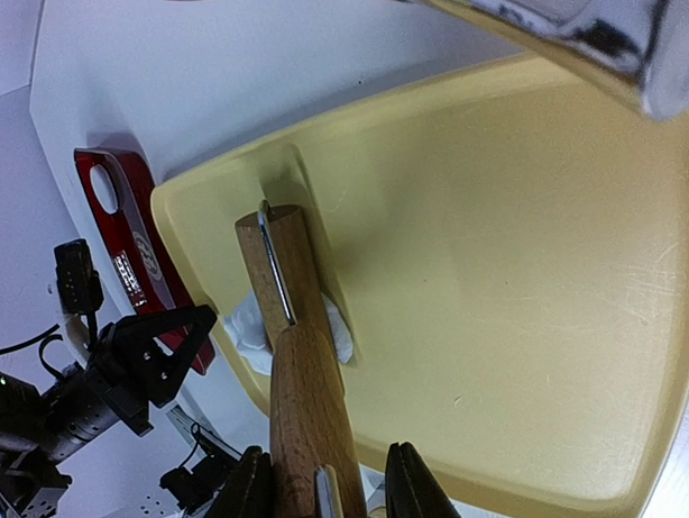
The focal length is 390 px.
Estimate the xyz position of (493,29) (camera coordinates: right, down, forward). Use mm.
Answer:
(40, -62, 86)

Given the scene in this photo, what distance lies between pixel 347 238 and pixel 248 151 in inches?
2.46

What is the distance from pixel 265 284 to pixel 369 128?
0.250 ft

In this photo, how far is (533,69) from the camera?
0.281 feet

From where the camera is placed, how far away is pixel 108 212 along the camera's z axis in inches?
14.58

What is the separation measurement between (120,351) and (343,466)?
23.2 centimetres

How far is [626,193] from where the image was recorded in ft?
0.280

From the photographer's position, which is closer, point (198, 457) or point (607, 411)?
point (607, 411)

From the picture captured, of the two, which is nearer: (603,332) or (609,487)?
(603,332)

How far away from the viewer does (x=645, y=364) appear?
101 millimetres

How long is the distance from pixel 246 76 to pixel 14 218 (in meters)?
0.677

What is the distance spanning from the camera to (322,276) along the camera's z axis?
0.186 metres

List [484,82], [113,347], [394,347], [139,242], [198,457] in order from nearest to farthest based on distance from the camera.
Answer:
[484,82], [394,347], [113,347], [139,242], [198,457]

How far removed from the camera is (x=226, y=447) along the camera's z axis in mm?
627

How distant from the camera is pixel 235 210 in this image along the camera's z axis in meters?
0.206

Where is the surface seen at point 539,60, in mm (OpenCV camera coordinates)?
(51, -52, 83)

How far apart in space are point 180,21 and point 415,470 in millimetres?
209

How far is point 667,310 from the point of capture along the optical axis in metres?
0.090

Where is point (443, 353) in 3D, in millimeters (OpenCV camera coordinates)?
(43, 41, 160)

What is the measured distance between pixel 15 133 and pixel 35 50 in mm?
274

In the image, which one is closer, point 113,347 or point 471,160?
point 471,160

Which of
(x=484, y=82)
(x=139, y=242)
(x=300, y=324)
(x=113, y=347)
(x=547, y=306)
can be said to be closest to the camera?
(x=484, y=82)

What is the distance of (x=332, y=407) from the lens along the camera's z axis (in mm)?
105
